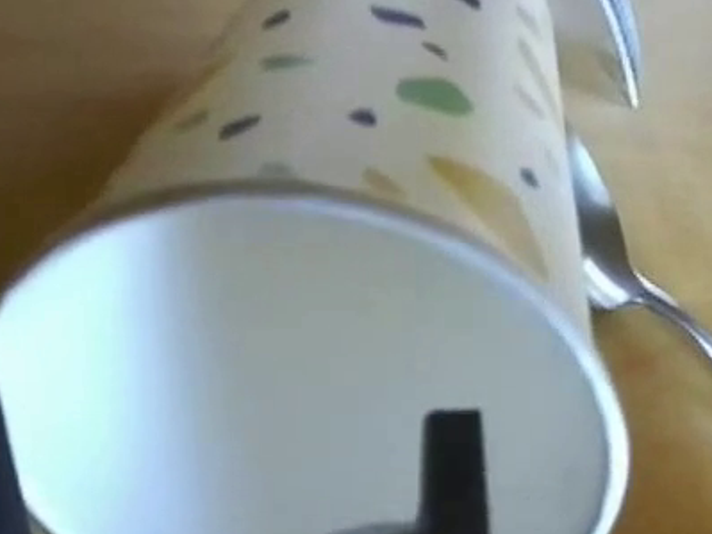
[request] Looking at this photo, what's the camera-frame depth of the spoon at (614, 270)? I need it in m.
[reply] Close to 0.315 meters.
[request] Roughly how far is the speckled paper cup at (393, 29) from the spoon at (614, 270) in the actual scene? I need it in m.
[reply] 0.154 meters or so.
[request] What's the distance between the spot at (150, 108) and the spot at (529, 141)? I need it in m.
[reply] Estimated: 0.094 meters.
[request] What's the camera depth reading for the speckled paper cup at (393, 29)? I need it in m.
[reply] It's 0.176 meters away.
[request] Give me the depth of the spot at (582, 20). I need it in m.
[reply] 0.371 meters.
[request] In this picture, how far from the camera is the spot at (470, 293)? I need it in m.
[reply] Its depth is about 0.142 meters.
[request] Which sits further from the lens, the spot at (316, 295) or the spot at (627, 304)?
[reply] The spot at (627, 304).
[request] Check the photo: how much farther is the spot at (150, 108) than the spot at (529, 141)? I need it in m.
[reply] My estimate is 0.072 meters.
